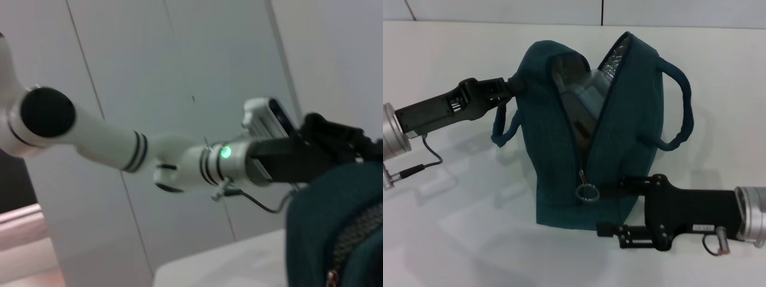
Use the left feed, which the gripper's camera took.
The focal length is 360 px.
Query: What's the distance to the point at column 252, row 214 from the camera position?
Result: 45.9 in
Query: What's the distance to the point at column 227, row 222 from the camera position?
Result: 45.9 in
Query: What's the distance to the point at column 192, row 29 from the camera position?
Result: 44.9 in
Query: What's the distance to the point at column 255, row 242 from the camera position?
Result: 24.6 in
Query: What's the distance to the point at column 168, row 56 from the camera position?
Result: 45.0 in
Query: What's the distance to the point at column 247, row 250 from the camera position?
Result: 23.5 in
